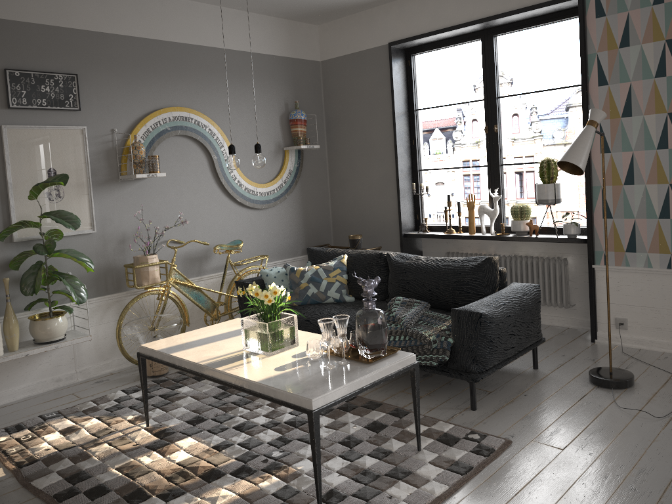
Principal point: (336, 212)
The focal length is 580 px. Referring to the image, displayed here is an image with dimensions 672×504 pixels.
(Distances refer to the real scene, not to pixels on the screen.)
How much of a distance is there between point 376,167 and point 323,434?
3171 mm

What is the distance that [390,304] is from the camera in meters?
3.99

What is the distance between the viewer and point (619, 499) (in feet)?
7.86

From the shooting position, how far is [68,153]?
4276 mm

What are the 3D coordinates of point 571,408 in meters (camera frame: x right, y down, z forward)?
(1.34, 1.11, 3.30)

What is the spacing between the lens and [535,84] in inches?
1427

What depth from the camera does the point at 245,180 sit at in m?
5.43

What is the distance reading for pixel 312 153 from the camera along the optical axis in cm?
612

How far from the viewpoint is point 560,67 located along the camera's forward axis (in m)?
35.1

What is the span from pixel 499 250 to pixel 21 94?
4.04m

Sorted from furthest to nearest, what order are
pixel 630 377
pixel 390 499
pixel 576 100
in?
1. pixel 576 100
2. pixel 630 377
3. pixel 390 499

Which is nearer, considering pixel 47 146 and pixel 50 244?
pixel 50 244

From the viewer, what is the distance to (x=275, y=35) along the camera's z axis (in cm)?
575

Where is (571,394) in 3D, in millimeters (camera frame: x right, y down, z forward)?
(1416, 1094, 3495)

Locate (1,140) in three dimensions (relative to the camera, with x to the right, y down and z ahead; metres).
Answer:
(-2.29, -0.49, 3.97)

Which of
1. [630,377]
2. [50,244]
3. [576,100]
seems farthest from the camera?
[576,100]

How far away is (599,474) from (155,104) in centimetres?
404

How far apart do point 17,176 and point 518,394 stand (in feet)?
11.9

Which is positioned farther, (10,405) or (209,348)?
(10,405)

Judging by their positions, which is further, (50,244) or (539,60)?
(539,60)

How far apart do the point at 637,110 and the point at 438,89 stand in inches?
1505

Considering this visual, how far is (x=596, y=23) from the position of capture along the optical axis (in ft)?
13.9

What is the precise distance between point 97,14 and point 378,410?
3550 millimetres
